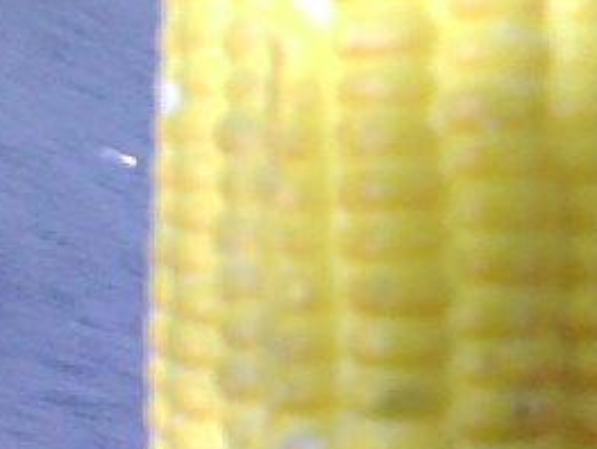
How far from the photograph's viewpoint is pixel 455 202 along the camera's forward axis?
80 millimetres

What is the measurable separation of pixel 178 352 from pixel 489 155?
0.095 ft

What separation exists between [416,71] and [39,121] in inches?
8.86

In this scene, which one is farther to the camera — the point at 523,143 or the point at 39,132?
the point at 39,132

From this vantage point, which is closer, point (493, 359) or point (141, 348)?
point (493, 359)

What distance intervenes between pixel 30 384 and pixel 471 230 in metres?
0.213

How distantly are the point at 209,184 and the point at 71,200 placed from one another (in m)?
0.206

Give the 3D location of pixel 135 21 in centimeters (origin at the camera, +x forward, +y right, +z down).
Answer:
(29.8, -4.2, -5.2)

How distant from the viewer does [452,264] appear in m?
0.080

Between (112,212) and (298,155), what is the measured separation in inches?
8.22

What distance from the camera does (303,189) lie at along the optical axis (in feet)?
0.266

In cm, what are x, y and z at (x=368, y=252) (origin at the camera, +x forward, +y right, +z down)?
(8.0, 0.5, 0.2)

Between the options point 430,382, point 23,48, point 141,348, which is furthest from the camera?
point 23,48

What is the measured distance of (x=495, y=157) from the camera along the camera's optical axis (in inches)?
3.18

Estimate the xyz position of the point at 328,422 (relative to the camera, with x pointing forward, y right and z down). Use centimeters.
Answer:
(8.0, 0.2, 1.4)

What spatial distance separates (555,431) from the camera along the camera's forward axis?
0.267 feet

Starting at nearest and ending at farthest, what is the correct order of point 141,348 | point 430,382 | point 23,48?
point 430,382, point 141,348, point 23,48

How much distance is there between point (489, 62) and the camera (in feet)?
0.266

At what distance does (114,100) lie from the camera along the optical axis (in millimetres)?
293

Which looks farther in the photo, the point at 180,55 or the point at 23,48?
the point at 23,48

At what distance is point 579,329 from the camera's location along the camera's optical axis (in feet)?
0.270

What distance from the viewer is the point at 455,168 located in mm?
80
